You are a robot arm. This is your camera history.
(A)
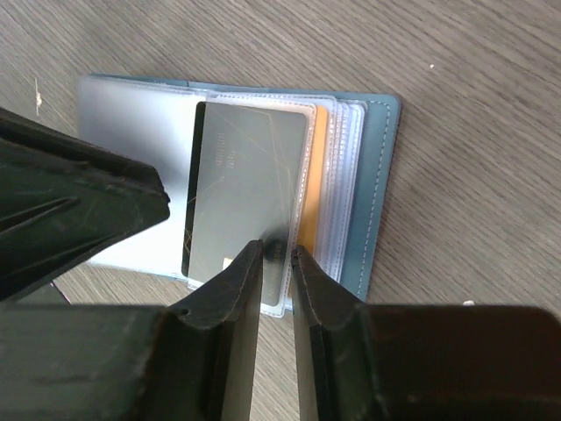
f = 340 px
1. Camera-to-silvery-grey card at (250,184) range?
15.4 centimeters
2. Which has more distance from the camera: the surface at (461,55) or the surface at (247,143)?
The surface at (247,143)
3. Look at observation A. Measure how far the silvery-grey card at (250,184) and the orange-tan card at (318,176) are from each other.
3.1 centimeters
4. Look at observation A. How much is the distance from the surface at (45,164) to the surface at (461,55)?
15.5 centimeters
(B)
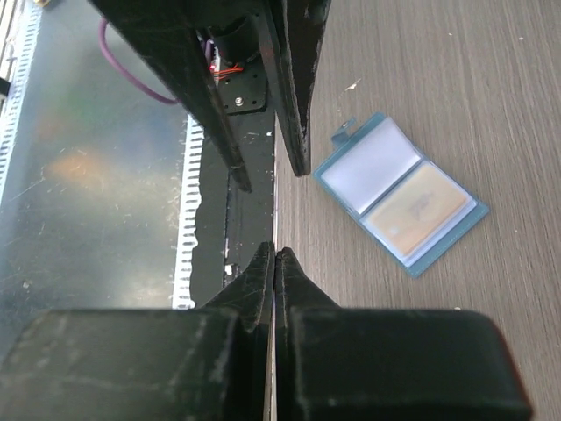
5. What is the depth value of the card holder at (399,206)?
35.8 centimeters
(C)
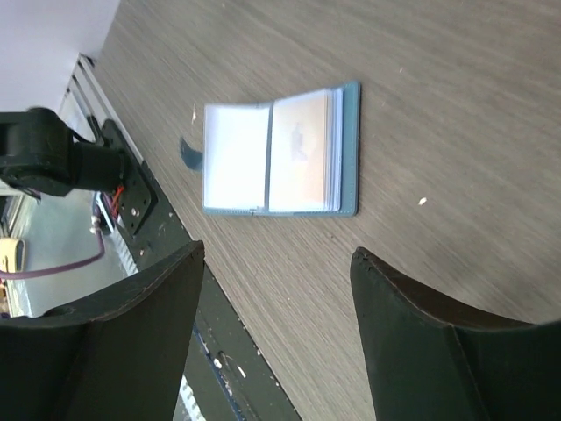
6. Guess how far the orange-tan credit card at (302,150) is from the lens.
27.6 centimeters
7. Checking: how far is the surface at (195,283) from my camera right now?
13.4 centimeters
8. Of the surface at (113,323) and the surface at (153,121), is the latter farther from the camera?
Yes
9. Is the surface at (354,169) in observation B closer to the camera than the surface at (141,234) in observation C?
Yes
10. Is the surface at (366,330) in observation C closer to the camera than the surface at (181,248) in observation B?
Yes
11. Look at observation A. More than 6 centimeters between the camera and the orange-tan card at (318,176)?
Yes
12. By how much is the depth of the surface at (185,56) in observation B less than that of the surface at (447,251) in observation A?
3.1 centimeters
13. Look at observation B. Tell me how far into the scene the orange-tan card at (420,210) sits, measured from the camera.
35.1 centimeters
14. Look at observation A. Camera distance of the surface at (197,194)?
16.7 centimeters
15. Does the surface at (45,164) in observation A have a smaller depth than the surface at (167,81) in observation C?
Yes
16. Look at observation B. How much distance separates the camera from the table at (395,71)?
40.9 centimeters
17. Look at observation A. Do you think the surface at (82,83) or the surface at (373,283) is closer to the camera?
The surface at (373,283)
